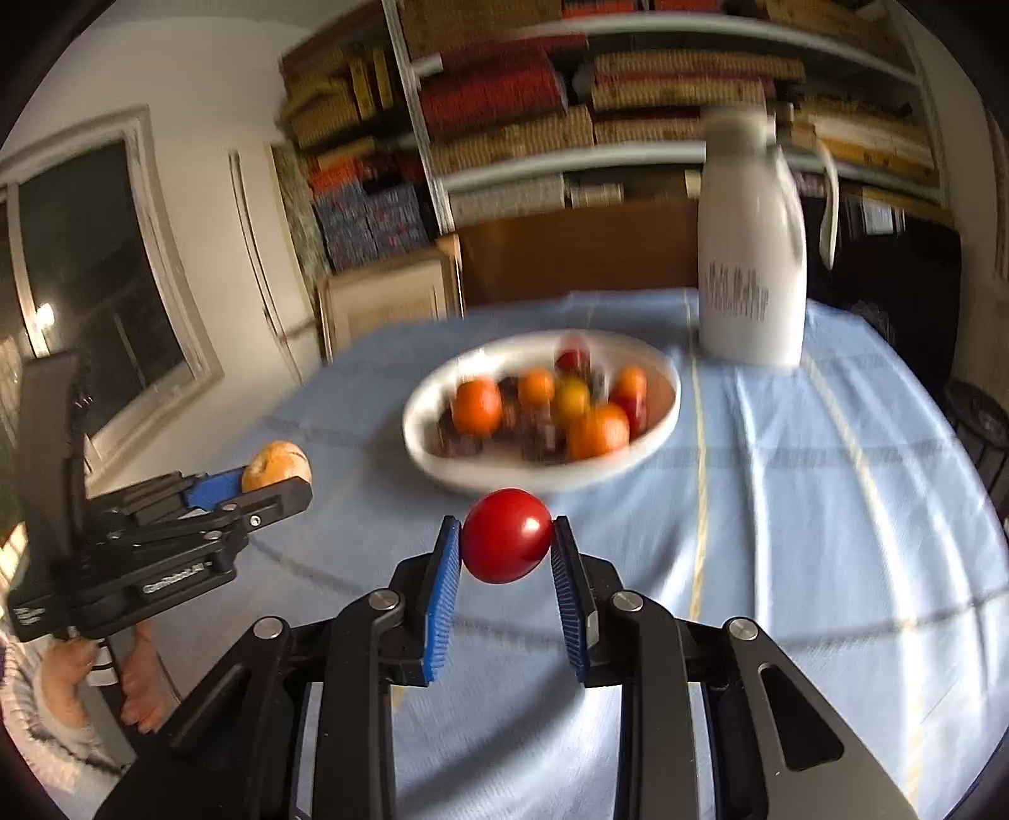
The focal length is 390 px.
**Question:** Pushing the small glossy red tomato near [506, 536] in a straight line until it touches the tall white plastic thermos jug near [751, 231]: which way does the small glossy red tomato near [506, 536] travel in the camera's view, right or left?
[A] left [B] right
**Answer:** B

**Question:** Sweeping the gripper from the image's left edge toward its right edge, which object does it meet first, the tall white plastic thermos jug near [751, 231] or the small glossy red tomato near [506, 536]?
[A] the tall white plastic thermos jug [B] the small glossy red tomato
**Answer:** B

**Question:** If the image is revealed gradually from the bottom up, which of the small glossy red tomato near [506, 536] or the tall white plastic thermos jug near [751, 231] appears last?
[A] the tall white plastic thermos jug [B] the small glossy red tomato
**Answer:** A

